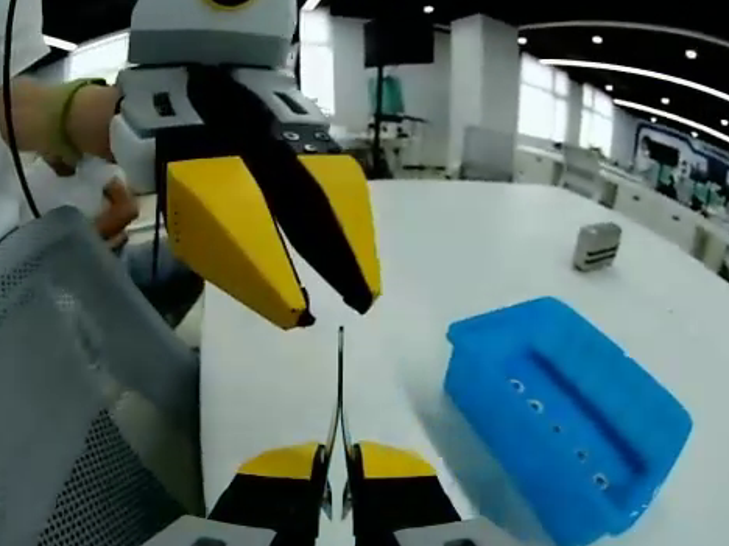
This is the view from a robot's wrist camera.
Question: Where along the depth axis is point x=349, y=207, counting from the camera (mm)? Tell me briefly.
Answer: Somewhere near 85 mm.

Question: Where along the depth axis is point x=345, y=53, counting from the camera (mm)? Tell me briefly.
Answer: Somewhere near 3662 mm.

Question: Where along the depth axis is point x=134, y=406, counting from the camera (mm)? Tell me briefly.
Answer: Somewhere near 151 mm.

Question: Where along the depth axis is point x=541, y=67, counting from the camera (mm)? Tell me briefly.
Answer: Somewhere near 3972 mm.

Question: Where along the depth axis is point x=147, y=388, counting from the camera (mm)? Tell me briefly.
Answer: Somewhere near 172 mm.

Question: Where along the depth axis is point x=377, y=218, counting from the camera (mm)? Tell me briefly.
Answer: Somewhere near 548 mm.

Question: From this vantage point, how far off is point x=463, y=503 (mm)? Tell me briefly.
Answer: Close to 145 mm.

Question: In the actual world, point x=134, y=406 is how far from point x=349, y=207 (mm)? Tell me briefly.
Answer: Roughly 178 mm in a straight line.

